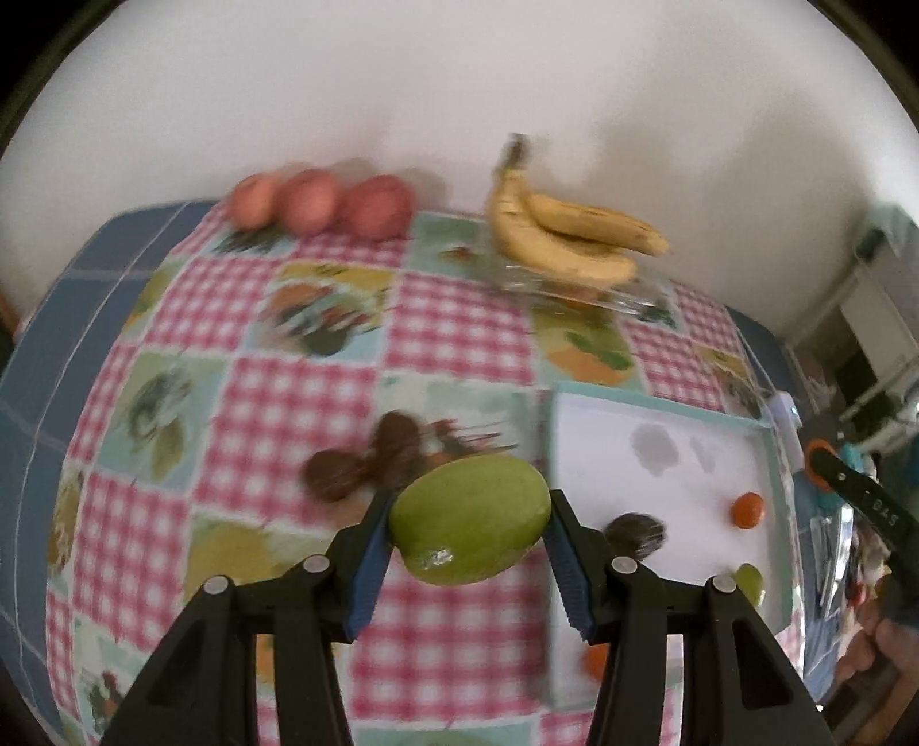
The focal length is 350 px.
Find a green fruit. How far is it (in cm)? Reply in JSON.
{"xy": [464, 521], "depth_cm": 8.9}
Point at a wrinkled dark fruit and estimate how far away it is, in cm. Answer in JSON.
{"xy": [636, 535], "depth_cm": 19.9}
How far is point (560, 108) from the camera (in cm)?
27.4
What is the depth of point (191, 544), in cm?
16.7
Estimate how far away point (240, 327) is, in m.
0.250
